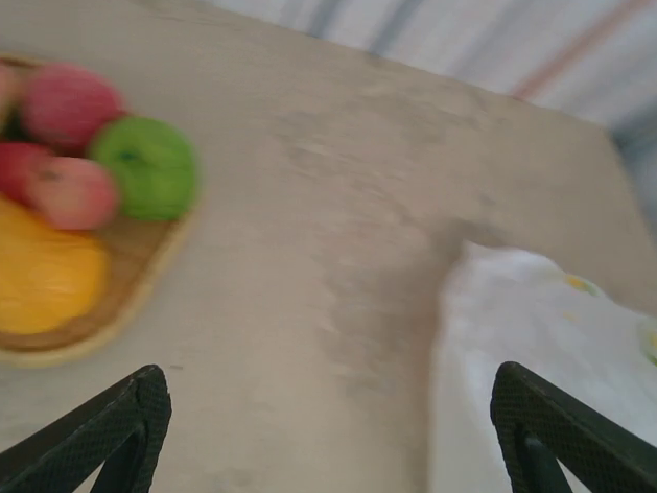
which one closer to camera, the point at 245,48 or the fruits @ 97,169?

The fruits @ 97,169.

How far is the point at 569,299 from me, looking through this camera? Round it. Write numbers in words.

Thirty-four centimetres.

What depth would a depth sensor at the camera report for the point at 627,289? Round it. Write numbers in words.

Fifty-nine centimetres.

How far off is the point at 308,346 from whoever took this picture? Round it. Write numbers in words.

Thirty-four centimetres.

